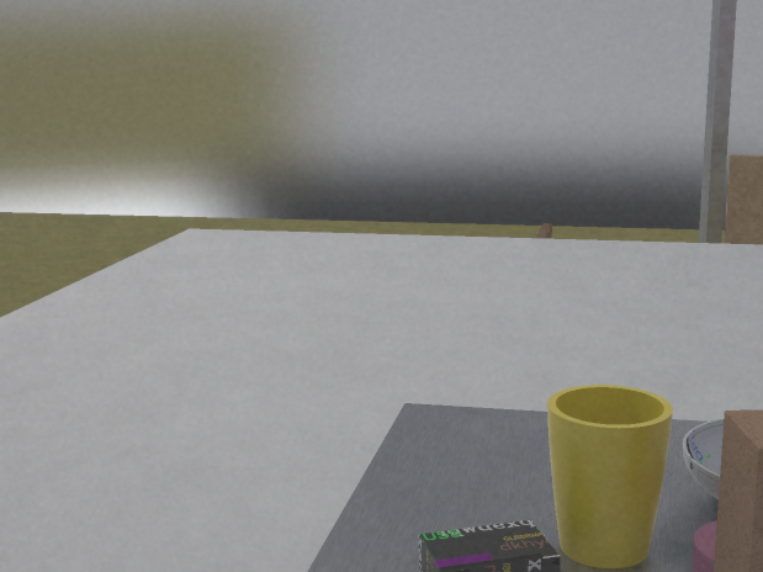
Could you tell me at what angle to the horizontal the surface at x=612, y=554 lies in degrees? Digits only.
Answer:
82
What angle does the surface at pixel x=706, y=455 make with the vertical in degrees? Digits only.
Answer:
42
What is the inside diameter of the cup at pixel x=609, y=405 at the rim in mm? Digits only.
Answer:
63
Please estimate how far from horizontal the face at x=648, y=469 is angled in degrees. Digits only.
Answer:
85
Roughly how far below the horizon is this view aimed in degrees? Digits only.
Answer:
14
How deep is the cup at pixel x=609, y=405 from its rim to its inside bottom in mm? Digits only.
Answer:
90
